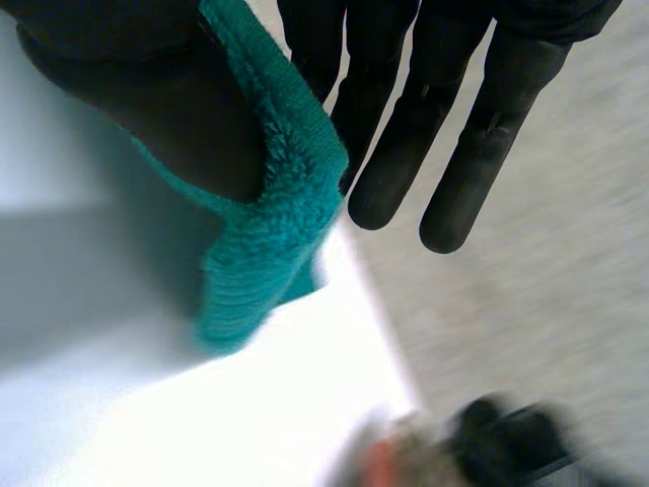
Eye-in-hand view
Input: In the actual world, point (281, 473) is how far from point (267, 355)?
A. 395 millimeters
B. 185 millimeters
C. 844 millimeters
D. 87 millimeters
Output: D. 87 millimeters
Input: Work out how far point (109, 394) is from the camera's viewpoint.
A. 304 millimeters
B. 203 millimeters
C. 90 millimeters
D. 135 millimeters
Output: B. 203 millimeters
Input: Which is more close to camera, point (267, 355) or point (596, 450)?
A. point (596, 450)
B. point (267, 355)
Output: B. point (267, 355)
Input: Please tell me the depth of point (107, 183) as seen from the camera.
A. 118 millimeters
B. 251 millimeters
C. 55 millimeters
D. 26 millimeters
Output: B. 251 millimeters
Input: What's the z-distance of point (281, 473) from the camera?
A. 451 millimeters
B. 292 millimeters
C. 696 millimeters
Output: B. 292 millimeters
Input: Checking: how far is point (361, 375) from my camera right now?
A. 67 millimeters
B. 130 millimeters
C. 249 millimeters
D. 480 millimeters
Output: D. 480 millimeters
